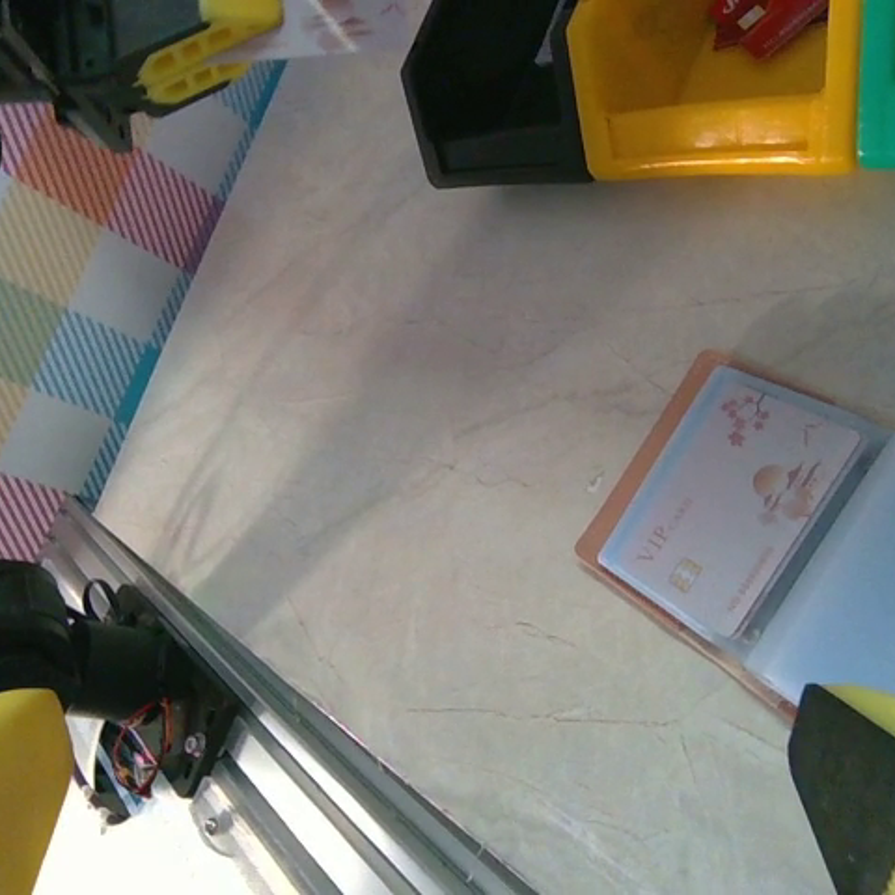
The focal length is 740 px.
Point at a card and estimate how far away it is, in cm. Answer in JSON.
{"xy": [752, 465], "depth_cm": 27.4}
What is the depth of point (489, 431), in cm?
38.6
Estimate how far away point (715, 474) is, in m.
0.283
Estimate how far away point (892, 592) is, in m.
0.227
